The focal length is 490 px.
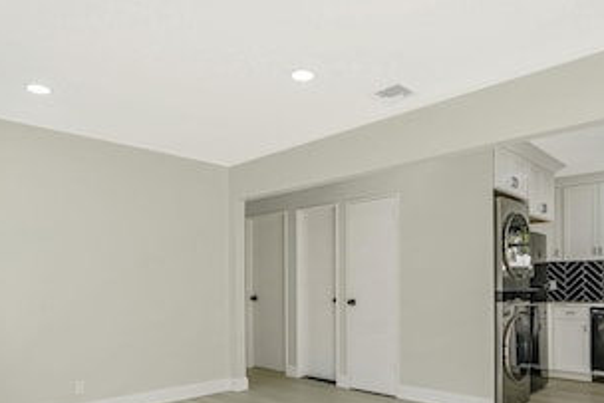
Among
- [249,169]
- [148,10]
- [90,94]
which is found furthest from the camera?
[249,169]

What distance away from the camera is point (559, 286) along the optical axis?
5954mm

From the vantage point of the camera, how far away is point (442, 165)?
4638 millimetres

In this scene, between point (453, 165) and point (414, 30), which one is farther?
point (453, 165)

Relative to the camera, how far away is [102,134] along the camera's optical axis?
4.28 metres

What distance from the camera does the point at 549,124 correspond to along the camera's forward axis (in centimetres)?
286

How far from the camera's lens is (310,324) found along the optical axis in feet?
18.9

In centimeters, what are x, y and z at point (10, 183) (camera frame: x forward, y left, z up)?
(382, 222, 9)

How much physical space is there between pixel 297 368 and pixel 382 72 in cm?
385

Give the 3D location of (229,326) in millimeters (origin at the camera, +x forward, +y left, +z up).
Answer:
(5036, 765, -1371)

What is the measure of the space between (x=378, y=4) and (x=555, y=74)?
1.18 meters

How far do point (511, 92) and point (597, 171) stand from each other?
3343mm

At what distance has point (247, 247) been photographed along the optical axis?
6.70 metres

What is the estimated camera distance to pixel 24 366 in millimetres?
3638

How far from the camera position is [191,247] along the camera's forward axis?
4.88m

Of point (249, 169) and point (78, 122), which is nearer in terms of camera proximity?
point (78, 122)

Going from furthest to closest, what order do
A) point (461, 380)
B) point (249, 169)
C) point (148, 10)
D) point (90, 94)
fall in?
point (249, 169) > point (461, 380) > point (90, 94) > point (148, 10)

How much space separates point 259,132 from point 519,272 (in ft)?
8.75

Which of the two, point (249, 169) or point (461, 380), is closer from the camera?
point (461, 380)

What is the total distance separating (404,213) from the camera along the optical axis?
15.9 feet

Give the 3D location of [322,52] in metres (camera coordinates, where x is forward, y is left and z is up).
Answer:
(2.87, -0.12, 0.79)

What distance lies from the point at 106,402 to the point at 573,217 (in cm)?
548

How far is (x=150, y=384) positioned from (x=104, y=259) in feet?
4.01
